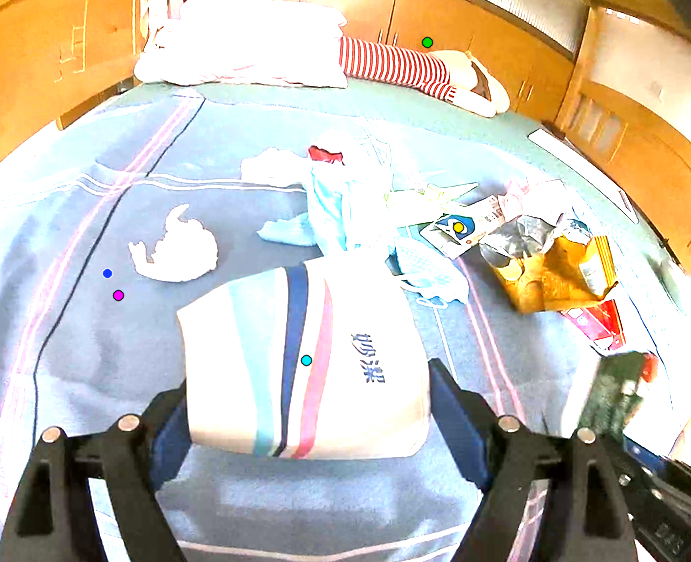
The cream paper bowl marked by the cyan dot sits 3.8 inches from the camera.
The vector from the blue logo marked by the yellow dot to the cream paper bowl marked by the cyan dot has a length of 8.8 inches.
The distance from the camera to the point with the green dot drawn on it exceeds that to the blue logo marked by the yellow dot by 28.4 inches.
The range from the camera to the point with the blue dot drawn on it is 7.1 inches.
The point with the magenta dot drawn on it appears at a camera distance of 6.8 inches.
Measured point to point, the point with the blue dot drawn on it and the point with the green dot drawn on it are 56.7 inches apart.
